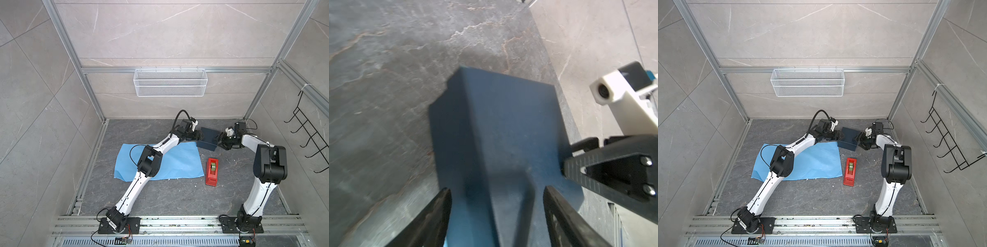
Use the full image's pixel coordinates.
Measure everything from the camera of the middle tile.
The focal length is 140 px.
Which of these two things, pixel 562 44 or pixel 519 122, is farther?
pixel 562 44

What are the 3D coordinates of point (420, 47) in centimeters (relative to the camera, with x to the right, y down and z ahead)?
(-7.7, -7.6, 14.6)

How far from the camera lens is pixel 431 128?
5.25 inches

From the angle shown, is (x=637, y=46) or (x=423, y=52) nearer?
(x=423, y=52)

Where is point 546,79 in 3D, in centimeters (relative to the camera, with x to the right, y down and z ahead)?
(14.2, -11.1, 36.1)

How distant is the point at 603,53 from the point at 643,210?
0.42 metres

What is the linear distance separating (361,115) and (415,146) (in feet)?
0.14

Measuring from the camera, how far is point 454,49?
6.92 inches

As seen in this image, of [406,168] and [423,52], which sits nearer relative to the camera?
[406,168]

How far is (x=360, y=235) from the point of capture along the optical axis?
9.3 centimetres

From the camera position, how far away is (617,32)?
0.34 metres

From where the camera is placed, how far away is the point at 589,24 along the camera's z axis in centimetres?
36.1

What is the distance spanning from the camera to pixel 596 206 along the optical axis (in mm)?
391

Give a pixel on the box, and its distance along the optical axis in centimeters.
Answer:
(504, 128), 9.4 centimeters

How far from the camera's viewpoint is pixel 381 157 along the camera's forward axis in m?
0.11

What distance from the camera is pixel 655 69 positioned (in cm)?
33.1

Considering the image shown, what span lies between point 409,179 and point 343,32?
118 millimetres
